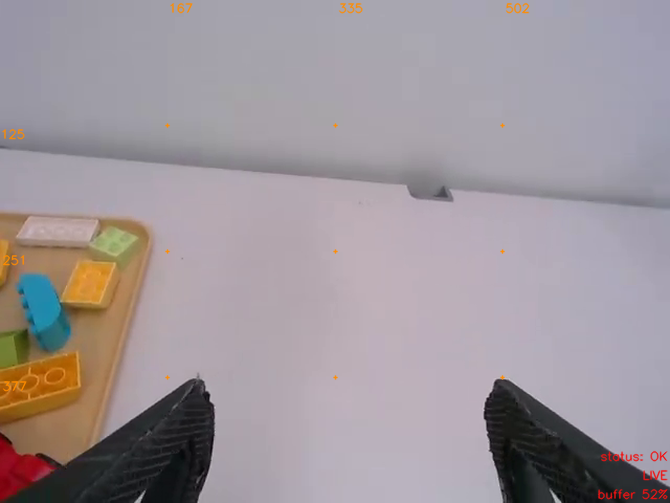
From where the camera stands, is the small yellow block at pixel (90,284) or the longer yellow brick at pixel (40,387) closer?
longer yellow brick
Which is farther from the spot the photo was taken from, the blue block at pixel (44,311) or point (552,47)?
point (552,47)
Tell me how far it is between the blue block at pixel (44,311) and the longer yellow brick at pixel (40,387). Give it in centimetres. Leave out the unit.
5.9
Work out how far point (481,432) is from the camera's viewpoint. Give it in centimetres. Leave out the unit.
35.0
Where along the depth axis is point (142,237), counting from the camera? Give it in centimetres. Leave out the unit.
42.8
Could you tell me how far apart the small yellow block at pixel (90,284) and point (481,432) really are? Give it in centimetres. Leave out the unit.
36.3
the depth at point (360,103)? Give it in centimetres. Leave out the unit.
52.8
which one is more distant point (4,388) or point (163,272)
point (163,272)
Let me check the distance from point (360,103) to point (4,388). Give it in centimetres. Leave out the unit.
46.0
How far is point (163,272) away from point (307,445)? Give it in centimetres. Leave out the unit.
21.9
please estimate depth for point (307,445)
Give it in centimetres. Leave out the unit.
31.7
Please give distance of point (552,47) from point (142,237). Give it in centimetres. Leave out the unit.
53.3
